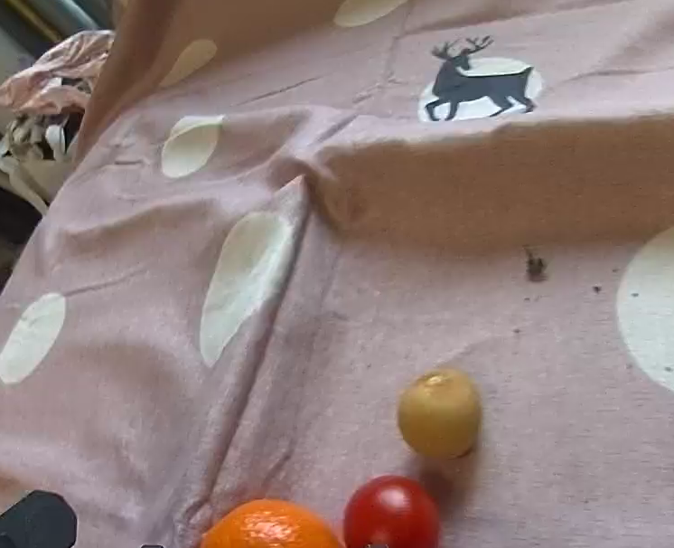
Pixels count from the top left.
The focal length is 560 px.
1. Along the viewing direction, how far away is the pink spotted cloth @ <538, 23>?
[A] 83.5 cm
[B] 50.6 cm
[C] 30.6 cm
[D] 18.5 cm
C
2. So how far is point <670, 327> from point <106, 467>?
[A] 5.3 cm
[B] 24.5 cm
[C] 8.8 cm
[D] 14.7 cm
B
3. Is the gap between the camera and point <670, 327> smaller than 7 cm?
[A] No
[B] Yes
A
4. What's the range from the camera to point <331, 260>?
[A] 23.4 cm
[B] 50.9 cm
A
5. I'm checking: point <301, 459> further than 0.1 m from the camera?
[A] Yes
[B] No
A
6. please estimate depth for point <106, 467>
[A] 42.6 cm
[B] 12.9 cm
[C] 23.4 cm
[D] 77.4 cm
C
